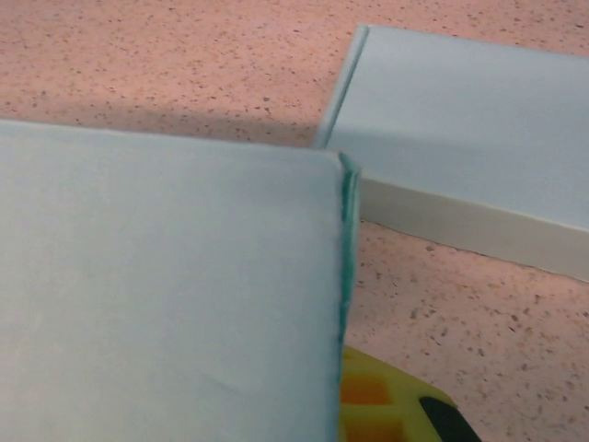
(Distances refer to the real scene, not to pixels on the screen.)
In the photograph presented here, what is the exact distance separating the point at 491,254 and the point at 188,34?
266 millimetres

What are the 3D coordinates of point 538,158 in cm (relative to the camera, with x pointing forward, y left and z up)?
(16.1, -11.0, 3.0)

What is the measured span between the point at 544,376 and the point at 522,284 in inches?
1.67

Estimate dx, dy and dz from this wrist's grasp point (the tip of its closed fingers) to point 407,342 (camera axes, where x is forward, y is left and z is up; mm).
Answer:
(80, -52, -22)

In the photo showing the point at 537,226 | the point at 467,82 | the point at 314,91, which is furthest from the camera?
the point at 314,91

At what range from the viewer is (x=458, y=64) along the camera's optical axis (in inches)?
7.40

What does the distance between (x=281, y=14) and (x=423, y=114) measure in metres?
0.17

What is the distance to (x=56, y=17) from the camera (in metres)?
0.30

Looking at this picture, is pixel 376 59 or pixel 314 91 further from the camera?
pixel 314 91

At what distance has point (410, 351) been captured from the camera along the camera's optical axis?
17.1cm

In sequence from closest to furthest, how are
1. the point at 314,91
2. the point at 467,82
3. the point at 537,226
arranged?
the point at 537,226 < the point at 467,82 < the point at 314,91

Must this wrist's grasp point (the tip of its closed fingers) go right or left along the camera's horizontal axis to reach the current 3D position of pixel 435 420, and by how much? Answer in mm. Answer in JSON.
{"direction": "right", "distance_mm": 21}

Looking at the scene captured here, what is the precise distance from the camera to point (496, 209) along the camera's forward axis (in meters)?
0.15

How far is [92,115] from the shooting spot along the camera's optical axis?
0.25m

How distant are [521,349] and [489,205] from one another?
7.2 centimetres

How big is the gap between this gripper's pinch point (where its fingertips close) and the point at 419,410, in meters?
0.04

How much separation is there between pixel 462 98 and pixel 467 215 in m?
0.06

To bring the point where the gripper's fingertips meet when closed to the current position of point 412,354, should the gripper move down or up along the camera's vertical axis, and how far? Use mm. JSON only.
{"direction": "down", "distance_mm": 27}

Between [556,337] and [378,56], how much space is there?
0.17m

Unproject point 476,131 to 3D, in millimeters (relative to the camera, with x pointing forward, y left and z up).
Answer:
(170, -86, 44)

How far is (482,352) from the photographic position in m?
0.17

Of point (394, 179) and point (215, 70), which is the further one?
point (215, 70)

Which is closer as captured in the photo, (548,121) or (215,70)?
(548,121)

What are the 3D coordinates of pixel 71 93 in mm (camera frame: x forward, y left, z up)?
(264, 166, 97)

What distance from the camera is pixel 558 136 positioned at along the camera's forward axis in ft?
0.54

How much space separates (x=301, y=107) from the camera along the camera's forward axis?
23.9cm

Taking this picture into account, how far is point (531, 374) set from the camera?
0.533 ft
